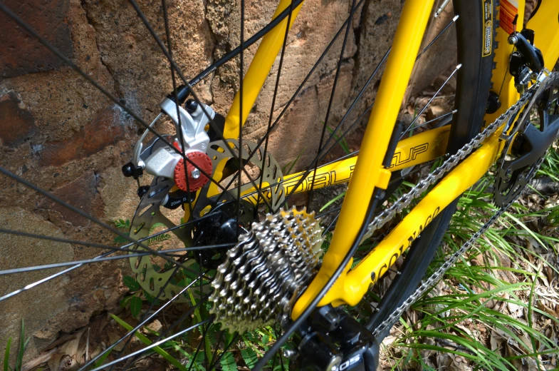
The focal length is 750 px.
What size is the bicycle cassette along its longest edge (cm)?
around 11.0 cm
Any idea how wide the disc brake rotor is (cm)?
Something like 14.4 cm.
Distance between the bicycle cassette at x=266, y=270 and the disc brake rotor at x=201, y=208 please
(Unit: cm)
Looks like 8.5 cm.
